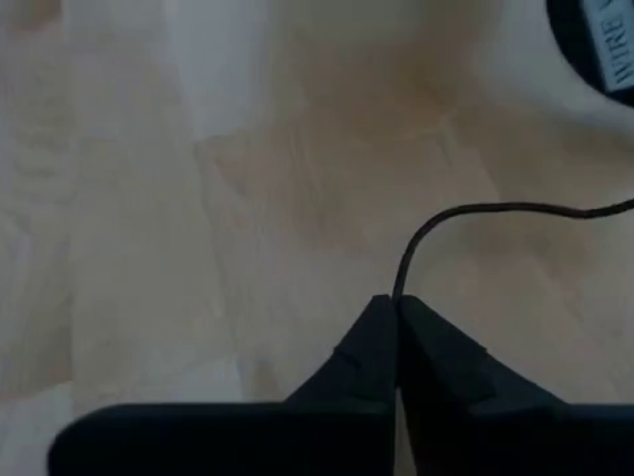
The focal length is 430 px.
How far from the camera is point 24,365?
12.4 cm

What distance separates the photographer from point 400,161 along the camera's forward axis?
0.14m

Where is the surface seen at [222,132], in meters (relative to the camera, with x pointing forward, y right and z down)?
(0.153, -0.033, -0.037)

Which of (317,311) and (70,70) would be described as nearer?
(317,311)

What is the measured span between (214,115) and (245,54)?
0.104 feet

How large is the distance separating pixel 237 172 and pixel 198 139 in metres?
0.02

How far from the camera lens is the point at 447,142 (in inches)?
5.40

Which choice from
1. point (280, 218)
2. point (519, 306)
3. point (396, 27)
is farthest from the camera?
point (396, 27)

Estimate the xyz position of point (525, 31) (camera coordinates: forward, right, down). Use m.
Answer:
(0.156, 0.079, -0.079)

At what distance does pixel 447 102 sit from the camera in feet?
0.48

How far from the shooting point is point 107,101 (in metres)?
0.17

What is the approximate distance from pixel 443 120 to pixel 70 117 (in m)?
0.14

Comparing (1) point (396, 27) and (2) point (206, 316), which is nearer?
(2) point (206, 316)

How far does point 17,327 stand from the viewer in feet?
0.43

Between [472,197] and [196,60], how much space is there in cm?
12.0

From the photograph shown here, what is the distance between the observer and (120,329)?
4.90 inches

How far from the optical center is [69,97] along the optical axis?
0.568ft
